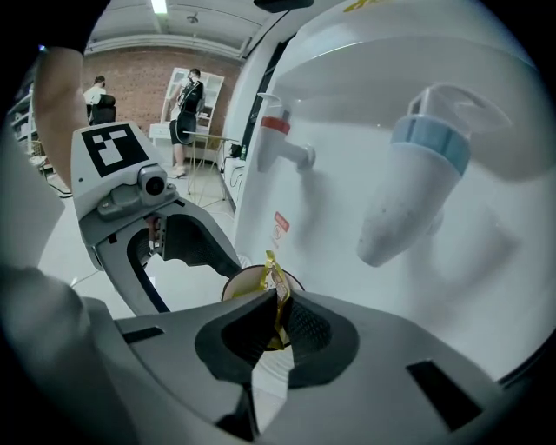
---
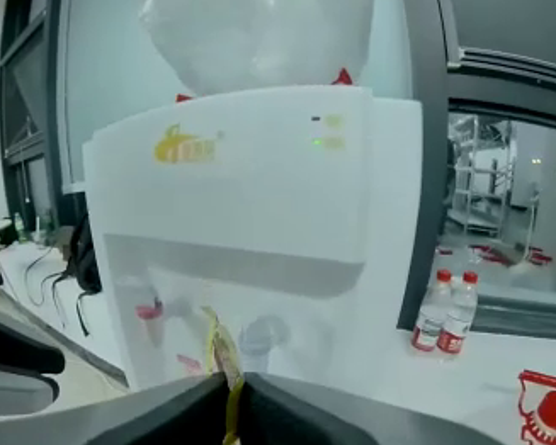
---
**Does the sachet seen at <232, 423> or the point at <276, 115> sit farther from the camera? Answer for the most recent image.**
It's the point at <276, 115>.

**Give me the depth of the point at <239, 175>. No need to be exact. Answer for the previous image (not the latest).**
Estimated at 1.21 metres.

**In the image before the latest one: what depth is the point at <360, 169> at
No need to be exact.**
That's 0.09 metres.

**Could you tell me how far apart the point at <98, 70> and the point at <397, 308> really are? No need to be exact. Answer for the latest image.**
I'd say 1.54 metres.

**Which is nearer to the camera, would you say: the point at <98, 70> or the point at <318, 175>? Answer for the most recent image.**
the point at <318, 175>

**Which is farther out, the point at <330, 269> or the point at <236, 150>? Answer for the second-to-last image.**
The point at <236, 150> sits farther back.

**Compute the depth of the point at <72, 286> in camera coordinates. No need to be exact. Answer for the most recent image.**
0.86 metres, roughly.

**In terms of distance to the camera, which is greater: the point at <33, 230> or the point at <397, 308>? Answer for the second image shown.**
The point at <33, 230>.

